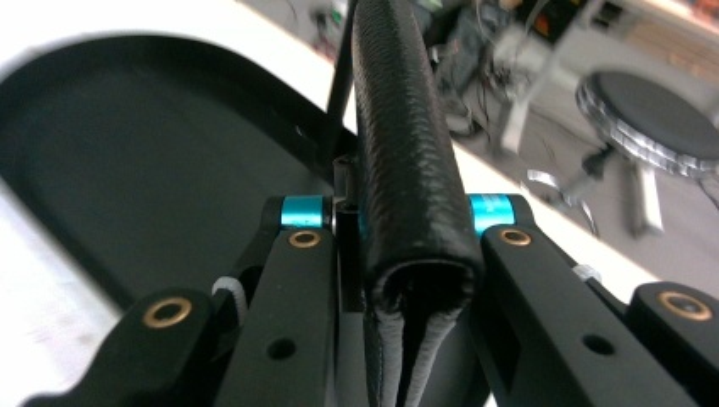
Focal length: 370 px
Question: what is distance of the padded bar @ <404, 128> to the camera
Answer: 8.0 cm.

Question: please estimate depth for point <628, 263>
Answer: 27.2 cm.

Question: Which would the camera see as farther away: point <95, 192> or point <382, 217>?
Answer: Point <95, 192>.

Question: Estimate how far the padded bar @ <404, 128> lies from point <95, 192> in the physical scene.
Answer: 18.3 cm.

